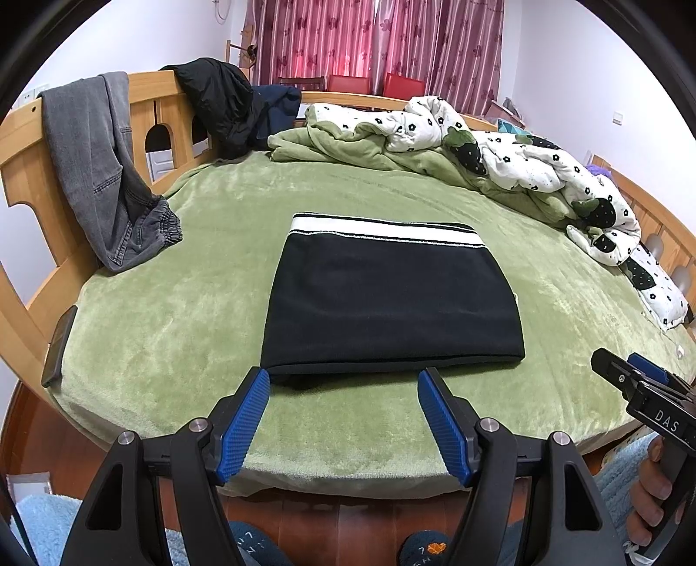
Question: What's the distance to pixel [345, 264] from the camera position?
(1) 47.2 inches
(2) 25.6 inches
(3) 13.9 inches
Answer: (3)

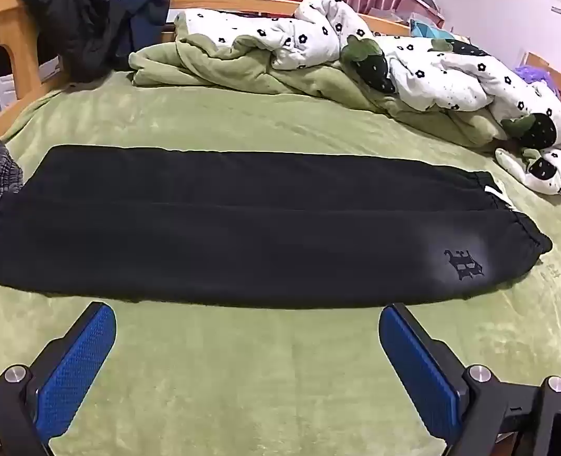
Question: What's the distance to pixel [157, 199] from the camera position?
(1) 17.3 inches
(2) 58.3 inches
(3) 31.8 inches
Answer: (1)

